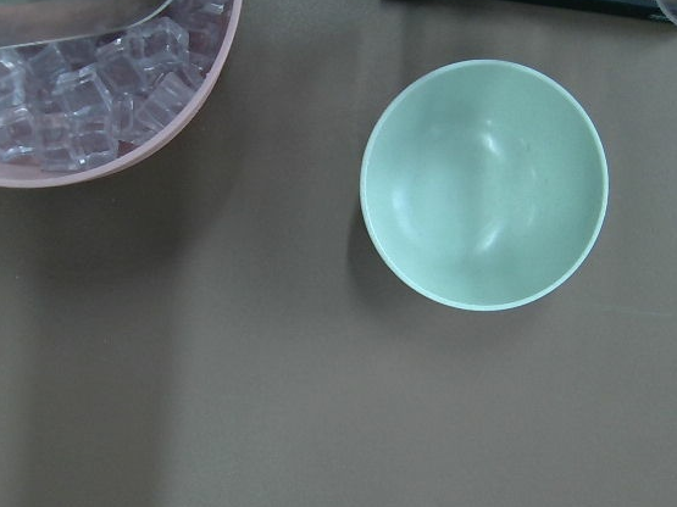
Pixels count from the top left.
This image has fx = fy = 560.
Please work out how wide the green bowl near (x=484, y=185) is. (in inches)
=> 5.4 in
Tell me the distance from the viewpoint to the green bowl near (x=484, y=185). (in inches)
=> 13.9 in
